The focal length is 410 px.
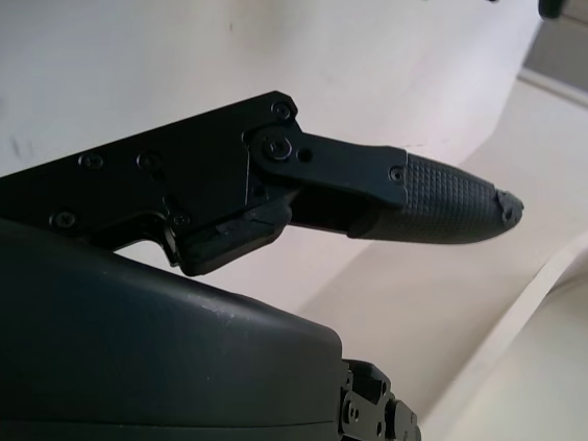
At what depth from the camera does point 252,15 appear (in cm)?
29.1

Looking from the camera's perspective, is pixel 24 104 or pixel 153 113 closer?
pixel 24 104

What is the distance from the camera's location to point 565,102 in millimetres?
1176

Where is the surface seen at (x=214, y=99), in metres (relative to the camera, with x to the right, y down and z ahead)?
(-0.059, -0.090, 0.311)

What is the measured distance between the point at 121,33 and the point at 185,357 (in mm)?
229

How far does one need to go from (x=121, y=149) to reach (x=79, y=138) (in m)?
0.205

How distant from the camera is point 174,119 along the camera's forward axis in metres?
0.296

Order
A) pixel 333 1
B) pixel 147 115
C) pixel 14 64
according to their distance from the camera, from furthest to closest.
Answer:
pixel 333 1, pixel 147 115, pixel 14 64

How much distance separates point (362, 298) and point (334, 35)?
1.750ft

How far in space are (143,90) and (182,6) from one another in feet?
0.184

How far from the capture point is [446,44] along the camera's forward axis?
1.733 ft

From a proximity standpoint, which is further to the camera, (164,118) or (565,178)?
(565,178)

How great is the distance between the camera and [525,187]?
0.970 m

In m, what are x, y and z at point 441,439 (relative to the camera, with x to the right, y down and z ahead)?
(0.250, 0.371, 0.671)

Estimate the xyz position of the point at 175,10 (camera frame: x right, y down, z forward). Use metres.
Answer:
(-0.071, -0.125, 0.250)

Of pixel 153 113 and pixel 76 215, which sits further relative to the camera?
pixel 153 113

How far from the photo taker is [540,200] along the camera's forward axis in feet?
3.129

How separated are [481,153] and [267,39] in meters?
0.845

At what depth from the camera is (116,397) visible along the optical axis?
2.14 inches

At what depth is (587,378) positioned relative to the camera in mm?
762

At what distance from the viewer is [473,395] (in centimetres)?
70.8

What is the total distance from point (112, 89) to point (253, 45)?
11.0 centimetres

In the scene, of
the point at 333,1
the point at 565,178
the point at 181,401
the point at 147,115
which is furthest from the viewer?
the point at 565,178
